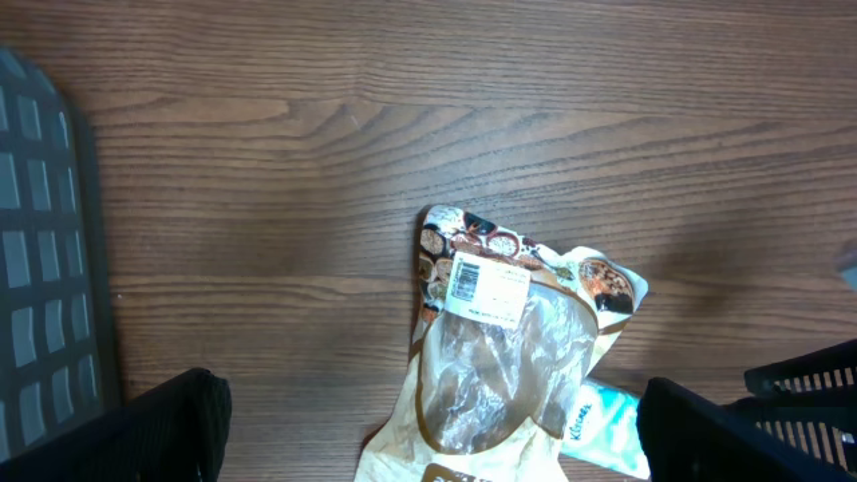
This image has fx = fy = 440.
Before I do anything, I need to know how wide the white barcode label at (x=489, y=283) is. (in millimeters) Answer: It's about 48 millimeters across.
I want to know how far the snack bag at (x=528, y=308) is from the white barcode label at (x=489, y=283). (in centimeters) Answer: Looks like 2.9 centimeters.
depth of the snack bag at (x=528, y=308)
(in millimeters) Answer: I'd say 271 millimeters.
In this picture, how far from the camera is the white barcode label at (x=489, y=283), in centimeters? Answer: Somewhere near 27.1 centimeters.
